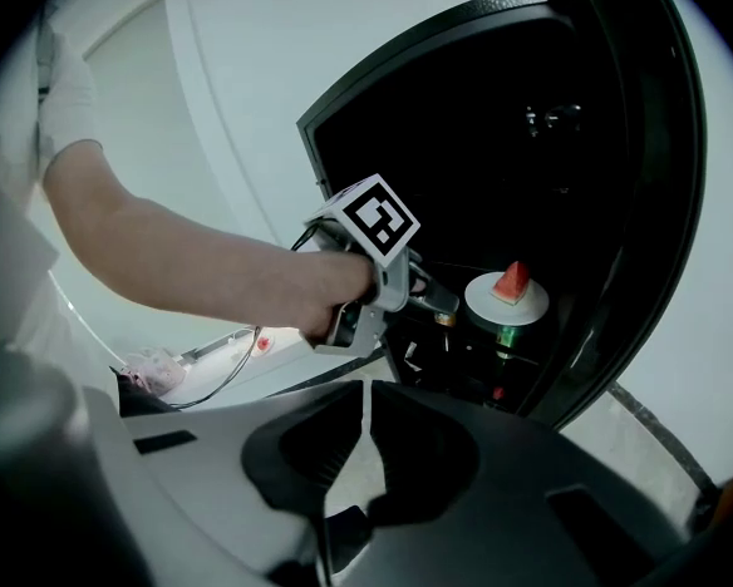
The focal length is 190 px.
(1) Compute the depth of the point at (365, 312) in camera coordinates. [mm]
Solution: 168 millimetres.
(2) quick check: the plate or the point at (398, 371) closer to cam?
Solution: The plate.
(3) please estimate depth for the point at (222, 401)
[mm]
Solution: 841 millimetres.
